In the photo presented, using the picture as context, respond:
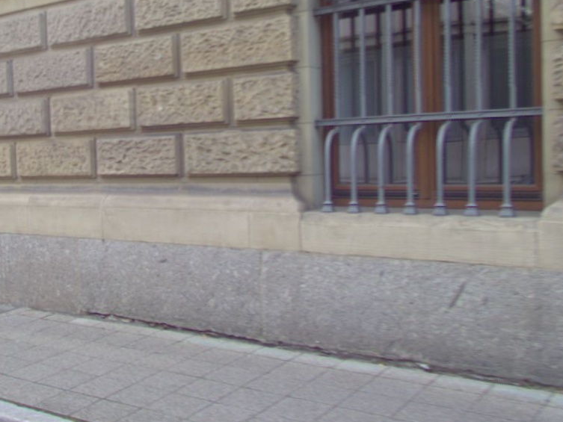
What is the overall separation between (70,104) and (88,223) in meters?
1.06

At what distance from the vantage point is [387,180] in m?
5.47

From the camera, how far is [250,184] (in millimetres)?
5634

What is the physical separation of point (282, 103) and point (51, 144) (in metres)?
2.32

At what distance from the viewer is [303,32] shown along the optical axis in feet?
17.5

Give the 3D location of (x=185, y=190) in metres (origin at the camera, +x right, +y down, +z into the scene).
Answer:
(-0.74, -0.16, 5.89)

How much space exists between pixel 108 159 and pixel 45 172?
31.0 inches

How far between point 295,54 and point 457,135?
118 centimetres

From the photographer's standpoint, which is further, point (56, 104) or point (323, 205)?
point (56, 104)

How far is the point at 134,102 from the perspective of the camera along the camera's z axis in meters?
6.06

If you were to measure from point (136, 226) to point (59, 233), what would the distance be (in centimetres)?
89

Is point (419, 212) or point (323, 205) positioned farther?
point (323, 205)

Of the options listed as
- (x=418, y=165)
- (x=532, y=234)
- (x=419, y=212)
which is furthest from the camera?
(x=418, y=165)

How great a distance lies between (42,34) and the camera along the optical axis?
21.2 feet

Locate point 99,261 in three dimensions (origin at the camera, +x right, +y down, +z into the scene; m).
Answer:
(-1.53, 0.43, 6.25)

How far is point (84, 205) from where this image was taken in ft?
20.7

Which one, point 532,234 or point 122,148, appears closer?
point 532,234

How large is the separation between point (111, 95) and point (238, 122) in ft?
3.97

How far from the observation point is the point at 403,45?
5278 millimetres

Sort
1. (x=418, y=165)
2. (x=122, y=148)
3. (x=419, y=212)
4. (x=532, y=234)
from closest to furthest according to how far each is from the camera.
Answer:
(x=532, y=234) < (x=419, y=212) < (x=418, y=165) < (x=122, y=148)

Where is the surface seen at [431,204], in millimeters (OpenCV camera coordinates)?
(912, -49, 5133)

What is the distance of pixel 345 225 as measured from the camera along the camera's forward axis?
5.20 metres

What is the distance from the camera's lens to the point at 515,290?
15.6 ft
